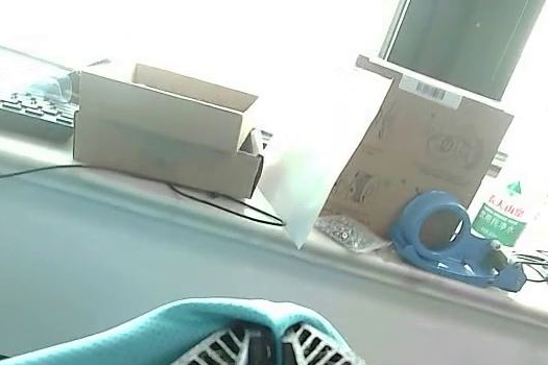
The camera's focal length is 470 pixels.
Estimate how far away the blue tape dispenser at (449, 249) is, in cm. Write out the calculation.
Actual size: about 13.4 cm
Edge pixels: (407, 205), (485, 286)
Size in pixels = sqrt((485 - 407)^2 + (286 - 205)^2) = 112 px
Distance = focal length * actual size / size in pixels = 470 * 13.4 / 112 = 56.2 cm
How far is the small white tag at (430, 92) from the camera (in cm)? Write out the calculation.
Actual size: about 7.3 cm
Edge pixels: (401, 81), (459, 103)
Size in pixels = sqrt((459 - 401)^2 + (103 - 81)^2) = 62 px
Distance = focal length * actual size / size in pixels = 470 * 7.3 / 62 = 55.3 cm
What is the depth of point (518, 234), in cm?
59.3
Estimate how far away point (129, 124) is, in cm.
49.6
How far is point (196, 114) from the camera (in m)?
0.497
